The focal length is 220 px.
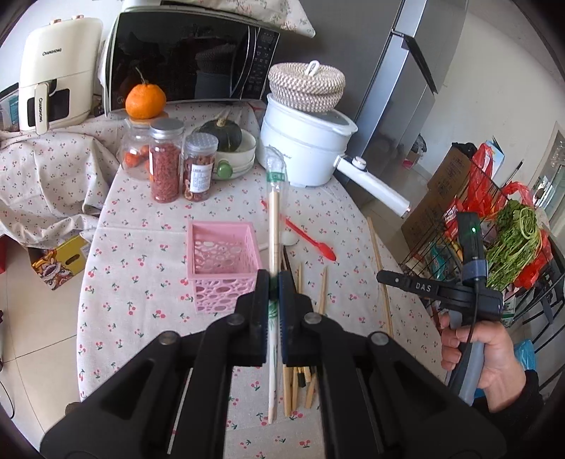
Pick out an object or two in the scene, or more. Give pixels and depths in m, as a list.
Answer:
- pink basket (222, 261): 0.275 m

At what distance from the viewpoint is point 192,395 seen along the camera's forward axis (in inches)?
1.56

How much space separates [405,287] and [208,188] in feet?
1.125

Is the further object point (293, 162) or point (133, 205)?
point (293, 162)

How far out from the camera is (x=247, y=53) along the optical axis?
0.402m

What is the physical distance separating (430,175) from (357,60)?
2287 millimetres

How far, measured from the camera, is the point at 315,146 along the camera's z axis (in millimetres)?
416

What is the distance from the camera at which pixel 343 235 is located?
0.423 meters

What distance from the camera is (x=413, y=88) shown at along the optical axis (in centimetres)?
51.0

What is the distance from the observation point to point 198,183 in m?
0.345

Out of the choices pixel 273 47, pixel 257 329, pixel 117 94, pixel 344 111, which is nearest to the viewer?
pixel 257 329

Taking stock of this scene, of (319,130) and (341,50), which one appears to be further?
(341,50)

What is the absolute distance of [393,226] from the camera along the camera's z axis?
1168 millimetres

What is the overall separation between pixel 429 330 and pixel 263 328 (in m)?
0.401

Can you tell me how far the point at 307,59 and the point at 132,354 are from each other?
0.868 m

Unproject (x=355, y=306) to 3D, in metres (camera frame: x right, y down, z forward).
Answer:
(0.129, 0.132, 0.306)

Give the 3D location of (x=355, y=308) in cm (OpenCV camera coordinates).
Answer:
(12.9, 13.4, 30.4)

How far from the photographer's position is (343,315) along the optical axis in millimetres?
290
